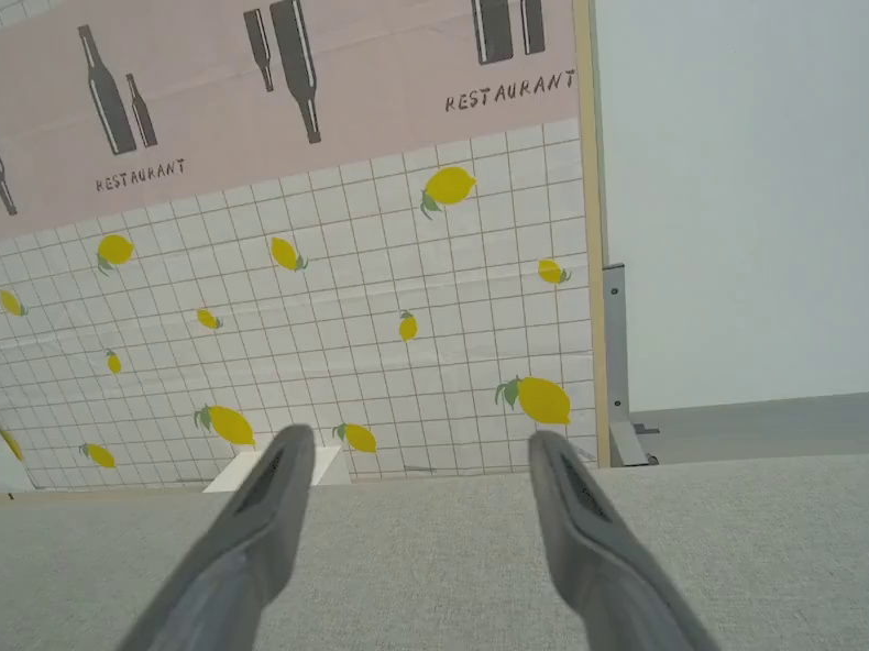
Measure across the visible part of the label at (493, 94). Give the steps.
Actual size ~ 16.6 cm
Opposite edges: (446, 104), (574, 78)
Size in pixels = sqrt((574 - 446)**2 + (104 - 78)**2) = 131 px
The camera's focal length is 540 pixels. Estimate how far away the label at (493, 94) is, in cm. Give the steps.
Depth = focal length * actual size / size in pixels = 540 * 16.6 / 131 = 68.4 cm
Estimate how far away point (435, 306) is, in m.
0.841
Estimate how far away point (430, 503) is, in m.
0.400
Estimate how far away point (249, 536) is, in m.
0.081
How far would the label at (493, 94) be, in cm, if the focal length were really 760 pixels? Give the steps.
Depth = focal length * actual size / size in pixels = 760 * 16.6 / 131 = 96.3 cm
